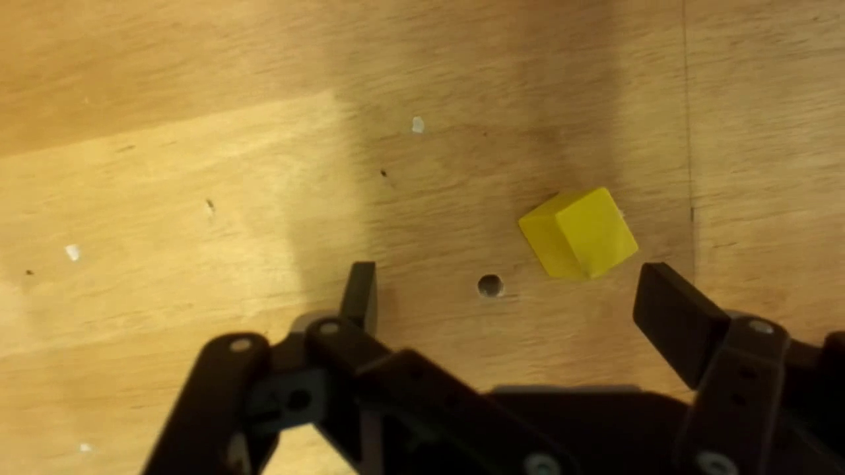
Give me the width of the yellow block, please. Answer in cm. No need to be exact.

Maybe 4 cm.

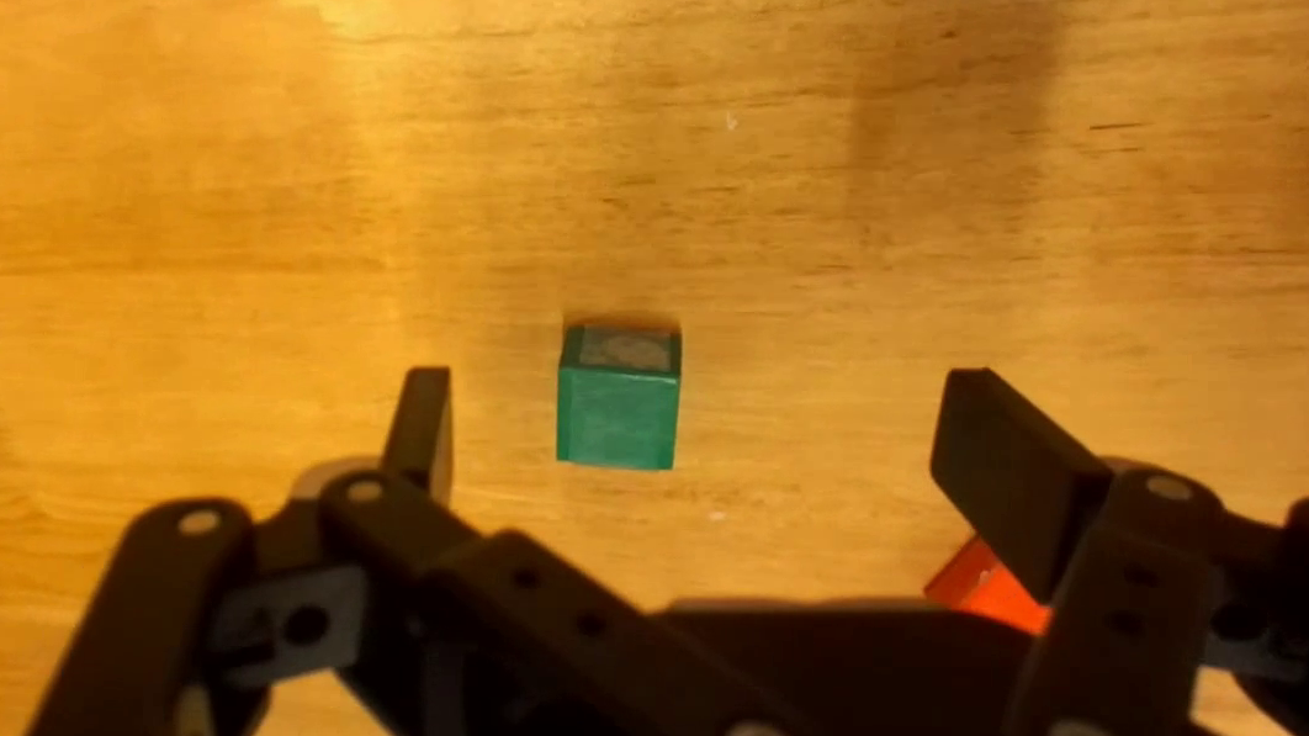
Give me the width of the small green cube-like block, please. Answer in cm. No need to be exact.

Maybe 3 cm.

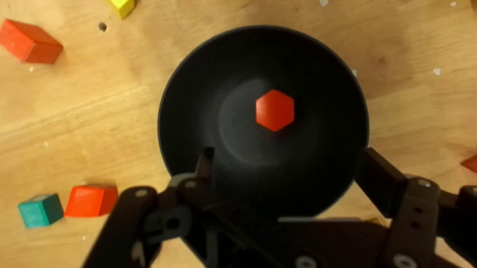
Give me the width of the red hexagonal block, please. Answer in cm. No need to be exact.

Maybe 3 cm.

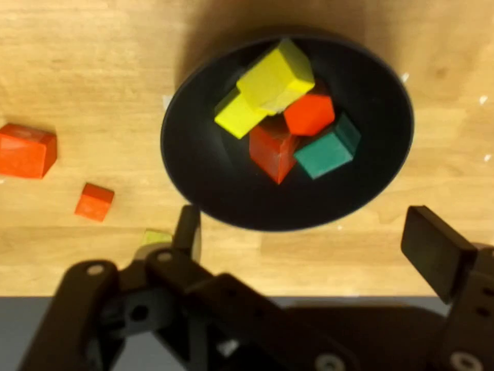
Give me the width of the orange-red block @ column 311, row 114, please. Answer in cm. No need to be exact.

Maybe 4 cm.

